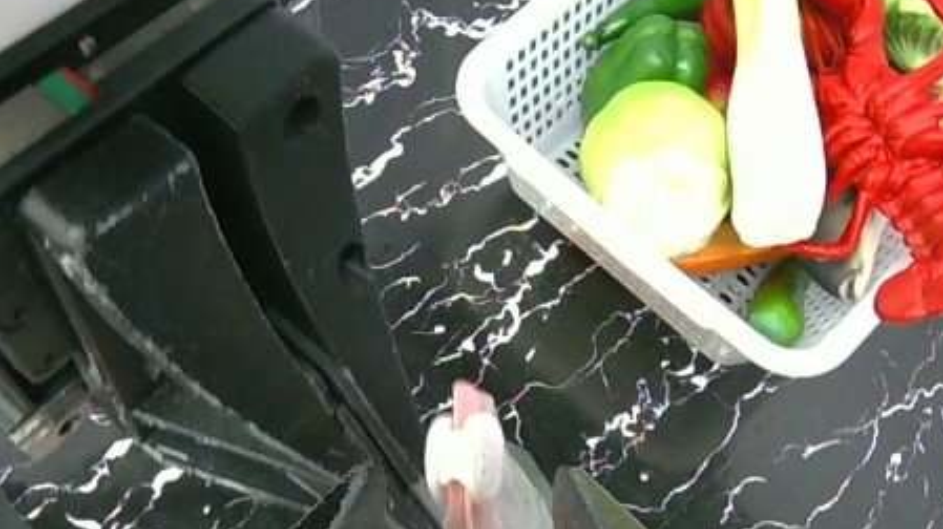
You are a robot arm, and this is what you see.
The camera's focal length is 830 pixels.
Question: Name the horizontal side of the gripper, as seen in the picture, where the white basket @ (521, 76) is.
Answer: Right

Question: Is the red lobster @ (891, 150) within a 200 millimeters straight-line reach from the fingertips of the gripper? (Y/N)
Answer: N

